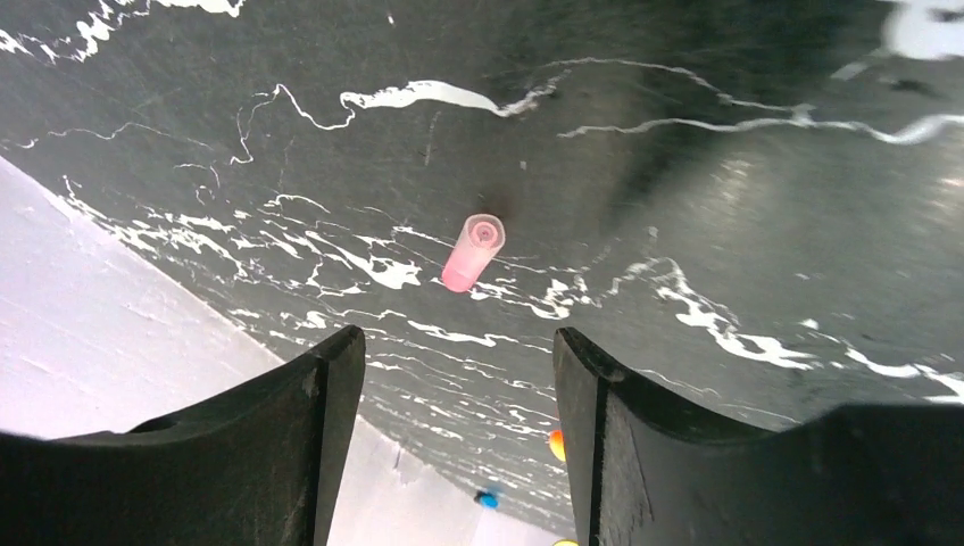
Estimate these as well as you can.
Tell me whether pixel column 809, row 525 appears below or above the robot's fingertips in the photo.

below

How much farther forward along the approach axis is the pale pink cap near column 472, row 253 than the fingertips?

~2.6cm

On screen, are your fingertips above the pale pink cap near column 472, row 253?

no

